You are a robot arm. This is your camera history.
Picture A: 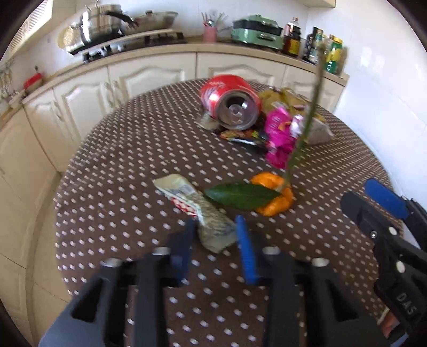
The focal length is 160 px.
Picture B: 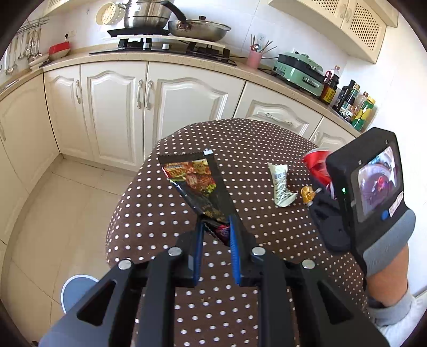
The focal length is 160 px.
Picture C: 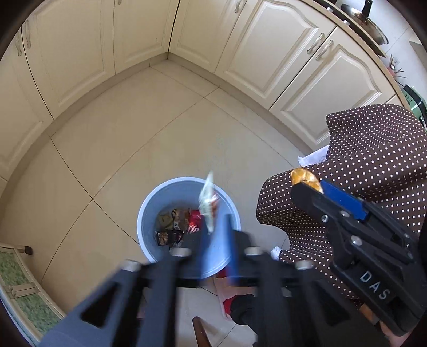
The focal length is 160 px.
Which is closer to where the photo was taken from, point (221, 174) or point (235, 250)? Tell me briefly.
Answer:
That would be point (235, 250).
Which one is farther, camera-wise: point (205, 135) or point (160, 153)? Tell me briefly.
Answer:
Point (205, 135) is farther.
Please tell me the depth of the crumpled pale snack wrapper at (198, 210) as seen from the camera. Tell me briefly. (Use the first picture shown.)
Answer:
I'd say 124 millimetres.
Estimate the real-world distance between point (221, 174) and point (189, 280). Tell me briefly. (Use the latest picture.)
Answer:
The distance is about 651 millimetres.
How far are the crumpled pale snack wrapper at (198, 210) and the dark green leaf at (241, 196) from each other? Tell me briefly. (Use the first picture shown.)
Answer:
Best guess: 34 millimetres.
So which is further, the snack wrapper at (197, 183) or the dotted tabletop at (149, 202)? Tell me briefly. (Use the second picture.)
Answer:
The dotted tabletop is more distant.
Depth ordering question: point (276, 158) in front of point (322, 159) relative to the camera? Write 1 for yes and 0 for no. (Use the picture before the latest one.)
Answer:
0
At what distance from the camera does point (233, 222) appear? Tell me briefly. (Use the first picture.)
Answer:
Approximately 125 millimetres.
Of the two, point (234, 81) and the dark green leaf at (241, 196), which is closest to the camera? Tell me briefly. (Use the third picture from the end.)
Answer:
The dark green leaf at (241, 196) is nearer the lens.
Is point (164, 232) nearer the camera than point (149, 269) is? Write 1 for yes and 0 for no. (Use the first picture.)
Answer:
0
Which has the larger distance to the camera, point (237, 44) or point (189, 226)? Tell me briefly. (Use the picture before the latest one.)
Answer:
Point (237, 44).
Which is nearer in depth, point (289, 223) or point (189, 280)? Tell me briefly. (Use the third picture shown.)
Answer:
Point (189, 280).
